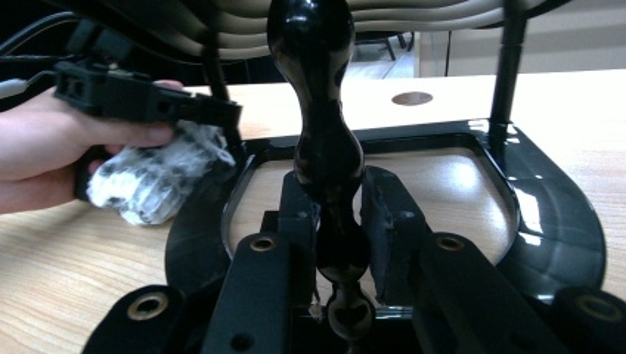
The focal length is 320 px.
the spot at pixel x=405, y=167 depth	26.9cm
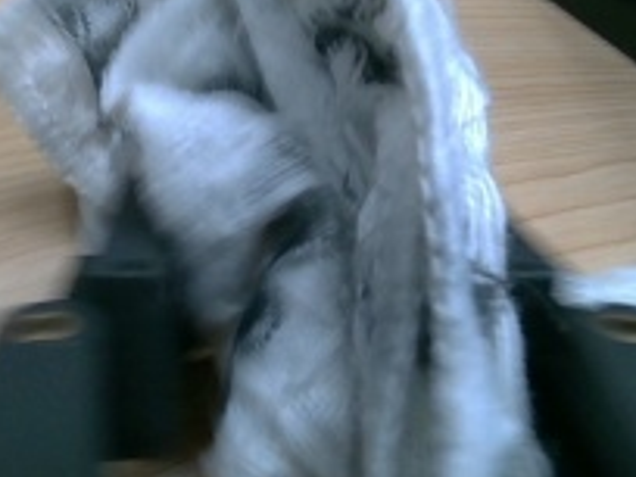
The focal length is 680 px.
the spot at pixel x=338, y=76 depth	8.7cm
